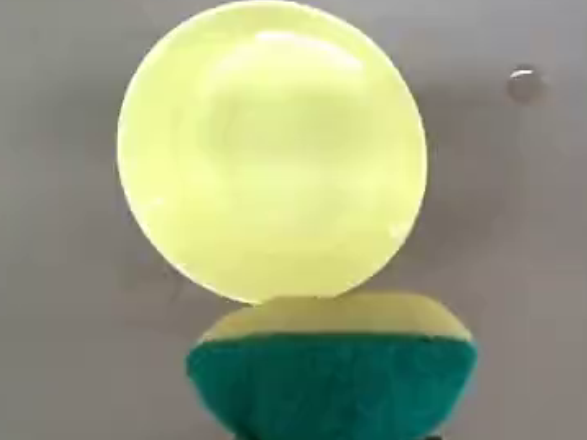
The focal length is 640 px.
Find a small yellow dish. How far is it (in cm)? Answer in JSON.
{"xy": [272, 148], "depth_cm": 28.0}
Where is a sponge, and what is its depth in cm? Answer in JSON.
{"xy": [327, 413], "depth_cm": 12.6}
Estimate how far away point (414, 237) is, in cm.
30.5
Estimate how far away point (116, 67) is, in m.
0.276
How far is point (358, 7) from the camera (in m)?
0.269
